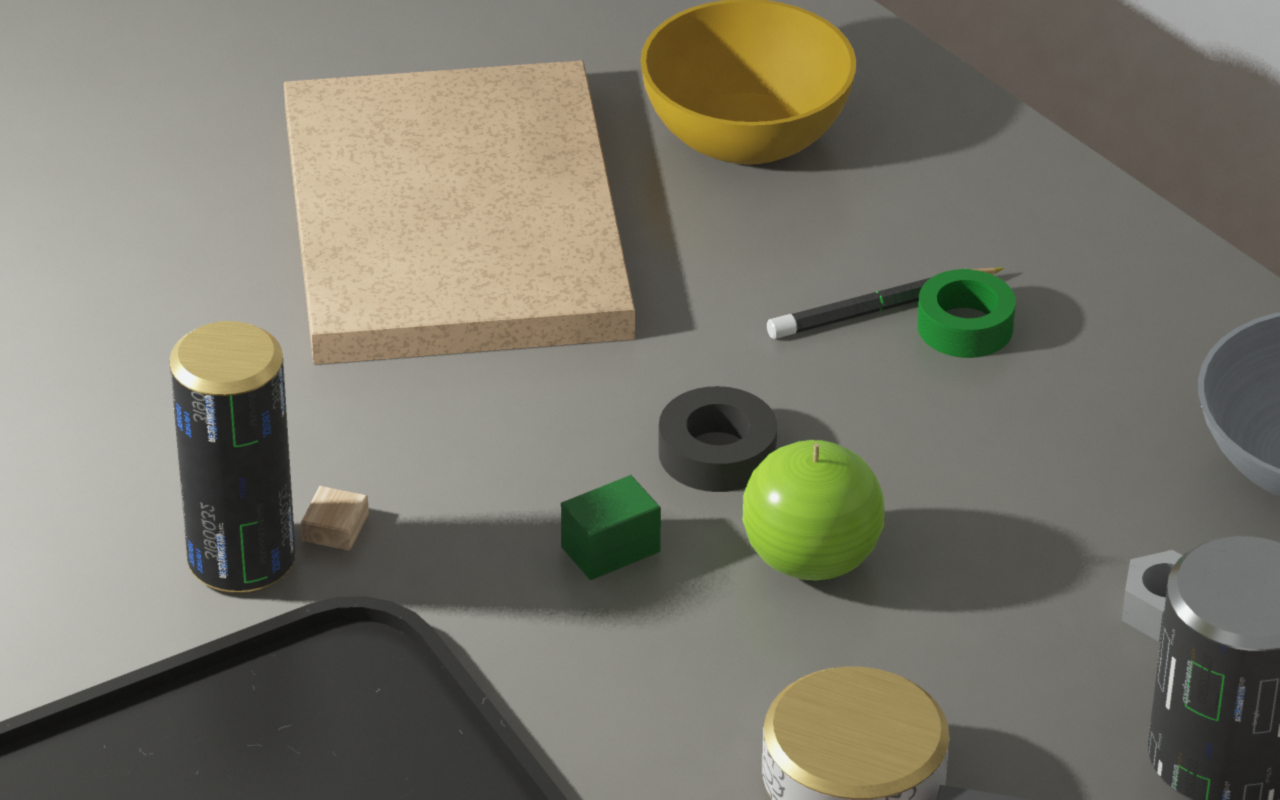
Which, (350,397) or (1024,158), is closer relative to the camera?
(350,397)

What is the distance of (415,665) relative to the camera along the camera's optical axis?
1.953 metres

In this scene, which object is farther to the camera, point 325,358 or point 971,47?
point 971,47

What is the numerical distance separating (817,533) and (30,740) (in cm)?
38.4

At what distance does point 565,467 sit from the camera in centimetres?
206.6

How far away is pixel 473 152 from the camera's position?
2.230m

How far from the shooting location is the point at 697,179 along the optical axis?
224.8 centimetres

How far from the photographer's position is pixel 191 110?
229.3 cm

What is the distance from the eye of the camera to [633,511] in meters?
1.995

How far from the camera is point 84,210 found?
2224 mm

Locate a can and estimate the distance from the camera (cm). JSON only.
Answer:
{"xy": [854, 738], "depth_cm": 187.2}

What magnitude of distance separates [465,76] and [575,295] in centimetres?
20.3

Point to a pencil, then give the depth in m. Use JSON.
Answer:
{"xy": [849, 308], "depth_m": 2.150}

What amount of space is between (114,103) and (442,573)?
43.3cm

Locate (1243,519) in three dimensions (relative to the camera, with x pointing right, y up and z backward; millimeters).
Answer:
(300, -59, -2040)

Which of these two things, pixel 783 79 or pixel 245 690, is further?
pixel 783 79

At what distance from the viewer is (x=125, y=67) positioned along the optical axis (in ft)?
7.624

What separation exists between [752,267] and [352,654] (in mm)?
360

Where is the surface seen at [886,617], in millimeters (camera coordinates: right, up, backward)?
(119, -105, -1984)
